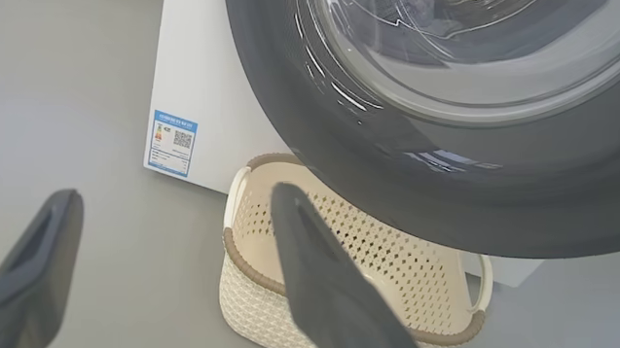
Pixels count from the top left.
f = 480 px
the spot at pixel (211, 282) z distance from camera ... 0.614 metres
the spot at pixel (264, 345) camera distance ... 0.575 metres
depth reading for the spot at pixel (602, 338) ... 0.779 metres
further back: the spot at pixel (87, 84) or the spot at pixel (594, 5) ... The spot at pixel (87, 84)
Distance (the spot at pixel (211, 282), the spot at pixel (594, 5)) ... 0.510 metres
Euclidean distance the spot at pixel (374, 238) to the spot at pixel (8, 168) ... 0.529 metres
